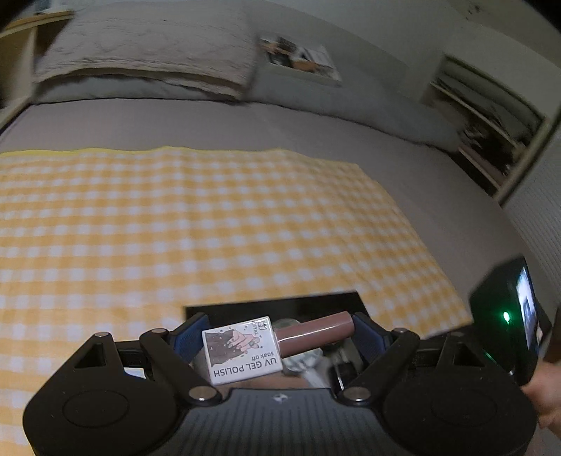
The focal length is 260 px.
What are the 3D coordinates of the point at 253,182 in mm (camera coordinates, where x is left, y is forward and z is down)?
(49, 476, -144)

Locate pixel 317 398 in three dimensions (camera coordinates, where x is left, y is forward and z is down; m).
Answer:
(-0.010, 0.061, 0.036)

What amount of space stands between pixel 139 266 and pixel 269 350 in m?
0.247

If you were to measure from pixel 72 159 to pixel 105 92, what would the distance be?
13.87 inches

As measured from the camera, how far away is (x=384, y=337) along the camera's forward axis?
0.114 meters

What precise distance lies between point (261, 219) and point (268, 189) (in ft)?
0.281

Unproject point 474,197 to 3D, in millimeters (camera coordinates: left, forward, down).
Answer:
(-894, 940, -284)

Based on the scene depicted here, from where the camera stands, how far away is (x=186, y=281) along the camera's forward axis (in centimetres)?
30.8

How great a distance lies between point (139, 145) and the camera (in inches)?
17.81

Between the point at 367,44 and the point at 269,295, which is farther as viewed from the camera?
the point at 367,44

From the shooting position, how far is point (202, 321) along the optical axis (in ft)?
0.451

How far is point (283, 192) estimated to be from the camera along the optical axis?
483mm

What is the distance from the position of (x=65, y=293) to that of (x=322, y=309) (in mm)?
311

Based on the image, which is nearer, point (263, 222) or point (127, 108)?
point (263, 222)

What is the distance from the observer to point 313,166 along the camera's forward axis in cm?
58.0

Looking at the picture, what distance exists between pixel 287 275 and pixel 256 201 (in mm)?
156

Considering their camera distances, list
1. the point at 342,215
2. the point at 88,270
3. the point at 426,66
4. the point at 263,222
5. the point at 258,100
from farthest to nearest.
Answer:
1. the point at 426,66
2. the point at 258,100
3. the point at 342,215
4. the point at 263,222
5. the point at 88,270

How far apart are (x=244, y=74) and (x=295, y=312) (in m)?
0.706

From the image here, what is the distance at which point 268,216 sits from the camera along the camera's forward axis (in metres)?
0.430

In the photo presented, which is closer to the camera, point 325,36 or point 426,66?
point 325,36

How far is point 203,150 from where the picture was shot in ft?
1.650

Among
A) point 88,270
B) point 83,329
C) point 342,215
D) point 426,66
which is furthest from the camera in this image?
point 426,66

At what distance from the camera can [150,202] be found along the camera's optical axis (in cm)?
37.0
